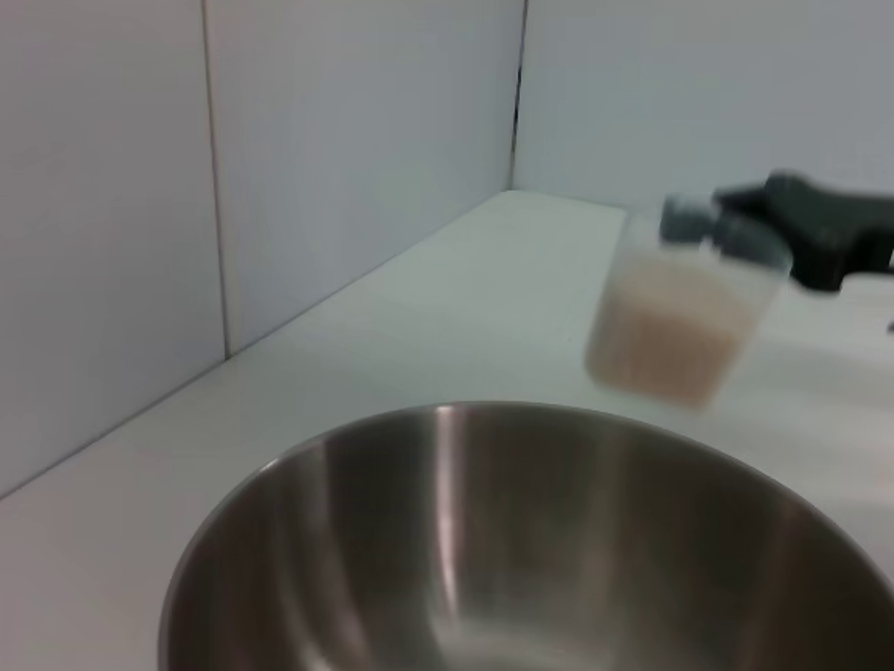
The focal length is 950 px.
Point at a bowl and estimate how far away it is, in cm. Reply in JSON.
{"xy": [468, 546], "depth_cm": 39.1}
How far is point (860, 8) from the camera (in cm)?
69.0
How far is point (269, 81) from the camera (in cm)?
55.2
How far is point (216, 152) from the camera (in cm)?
53.1
